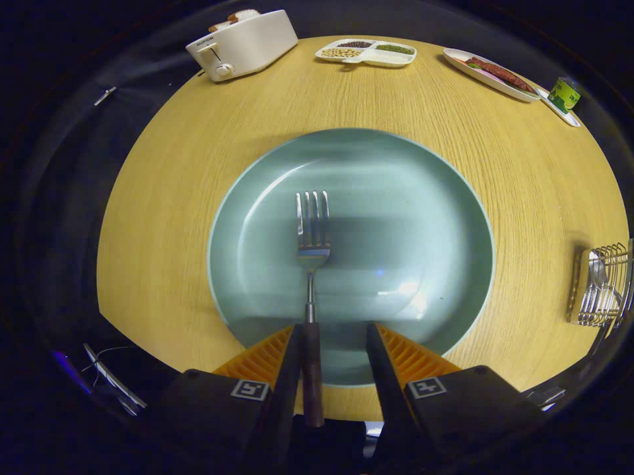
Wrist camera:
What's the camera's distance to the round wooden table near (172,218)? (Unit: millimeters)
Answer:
207 mm.
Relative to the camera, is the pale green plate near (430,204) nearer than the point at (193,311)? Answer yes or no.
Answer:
yes
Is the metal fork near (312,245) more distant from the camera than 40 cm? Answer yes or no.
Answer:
no
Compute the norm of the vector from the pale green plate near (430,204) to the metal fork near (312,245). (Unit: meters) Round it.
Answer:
Roughly 0.10 m in a straight line.
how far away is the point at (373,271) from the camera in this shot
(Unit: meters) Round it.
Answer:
Depth: 0.15 m.
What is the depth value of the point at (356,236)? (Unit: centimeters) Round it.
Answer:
Roughly 16 cm.
